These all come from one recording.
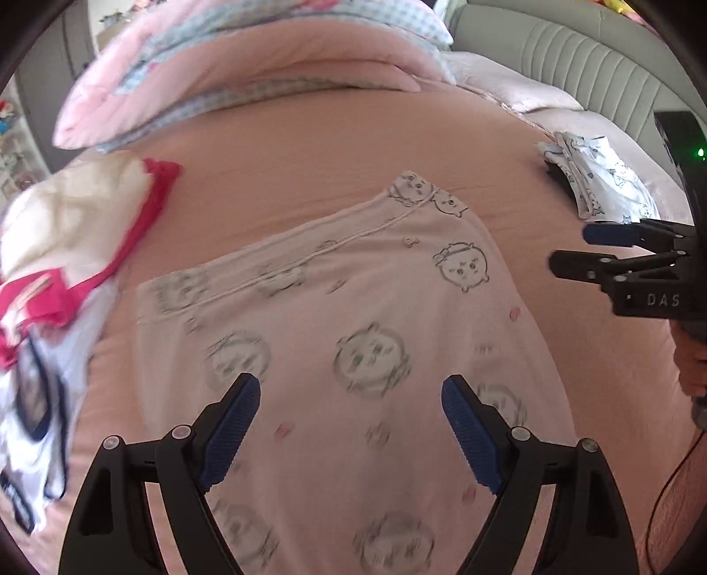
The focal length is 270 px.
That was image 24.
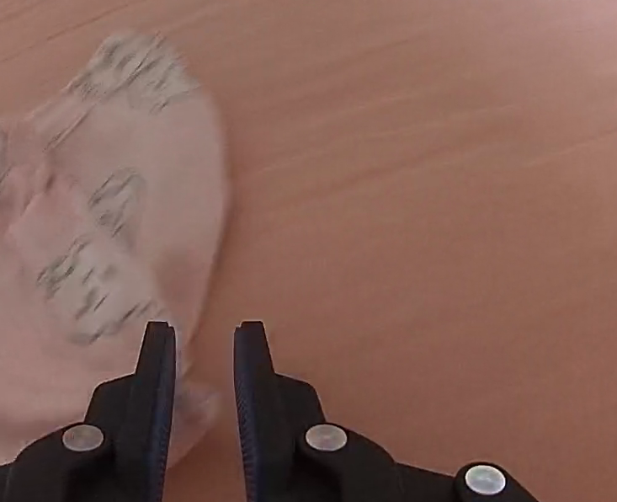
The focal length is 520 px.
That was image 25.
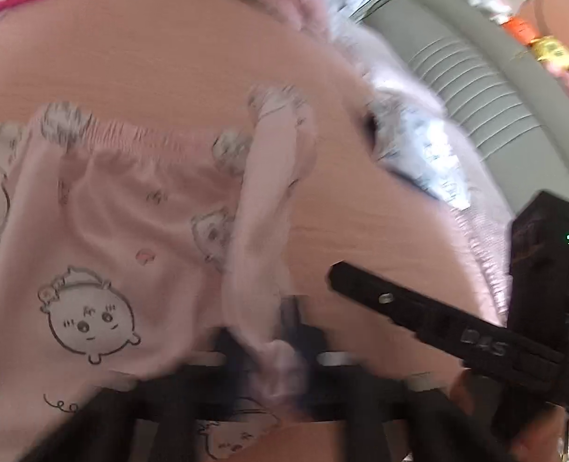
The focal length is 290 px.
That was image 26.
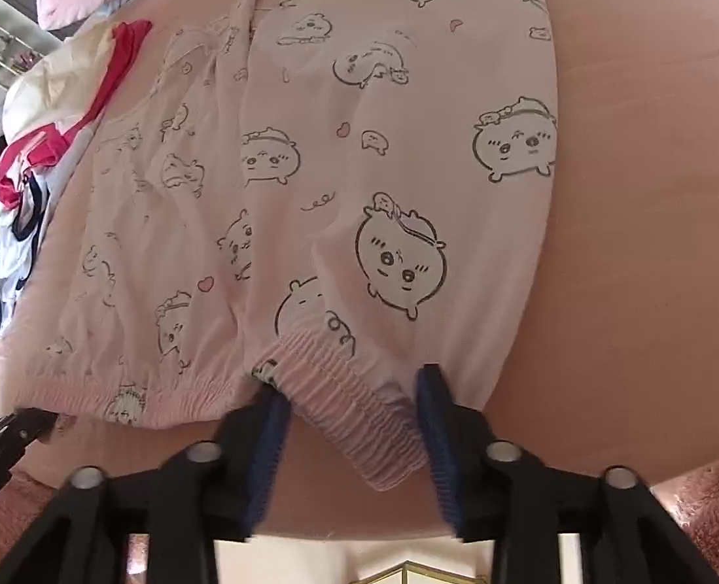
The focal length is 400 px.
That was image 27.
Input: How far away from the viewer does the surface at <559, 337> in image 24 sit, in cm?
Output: Roughly 16.2 centimetres
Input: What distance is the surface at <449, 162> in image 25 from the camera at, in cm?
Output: Roughly 19.0 centimetres
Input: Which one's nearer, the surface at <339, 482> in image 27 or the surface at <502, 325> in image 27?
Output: The surface at <502, 325> in image 27
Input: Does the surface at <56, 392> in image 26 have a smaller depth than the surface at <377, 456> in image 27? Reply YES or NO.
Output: YES
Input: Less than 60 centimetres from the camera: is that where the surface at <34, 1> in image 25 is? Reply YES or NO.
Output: YES
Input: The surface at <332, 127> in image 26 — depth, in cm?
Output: Roughly 37.3 centimetres
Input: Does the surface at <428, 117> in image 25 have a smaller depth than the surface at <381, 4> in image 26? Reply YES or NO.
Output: YES
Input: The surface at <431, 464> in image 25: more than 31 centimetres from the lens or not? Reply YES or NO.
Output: NO
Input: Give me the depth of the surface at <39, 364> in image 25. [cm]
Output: Roughly 16.1 centimetres
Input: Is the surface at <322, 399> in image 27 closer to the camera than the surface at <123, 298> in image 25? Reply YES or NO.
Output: YES
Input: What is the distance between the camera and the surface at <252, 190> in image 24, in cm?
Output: Roughly 27.5 centimetres
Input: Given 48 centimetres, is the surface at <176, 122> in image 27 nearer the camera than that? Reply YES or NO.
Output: YES
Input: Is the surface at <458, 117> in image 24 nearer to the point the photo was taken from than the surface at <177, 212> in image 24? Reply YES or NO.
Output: NO
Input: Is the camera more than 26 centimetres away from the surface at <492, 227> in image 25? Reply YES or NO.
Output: NO
